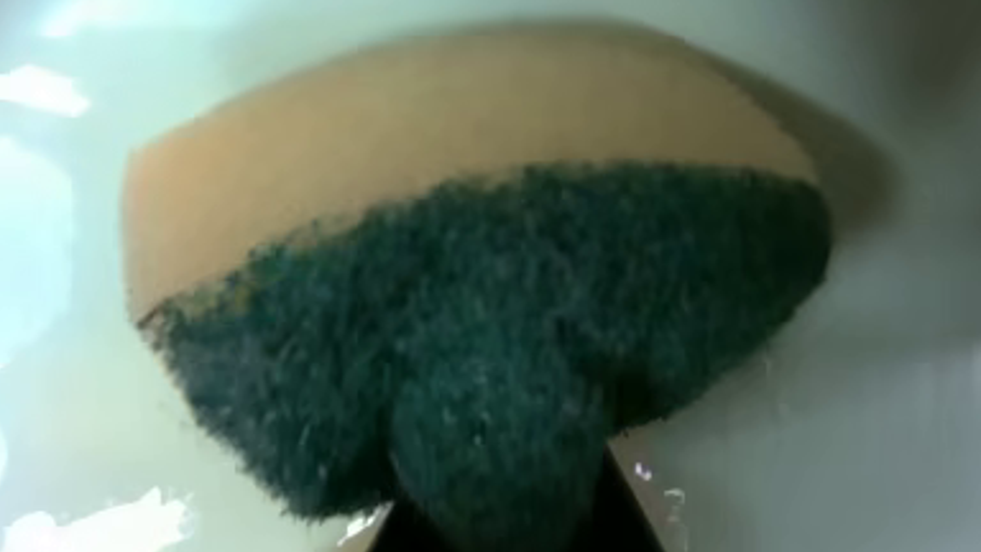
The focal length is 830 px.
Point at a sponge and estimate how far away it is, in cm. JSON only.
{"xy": [473, 241], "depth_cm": 7.5}
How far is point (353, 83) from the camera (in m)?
0.084
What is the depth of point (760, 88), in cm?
9.5
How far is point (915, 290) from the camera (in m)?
0.103
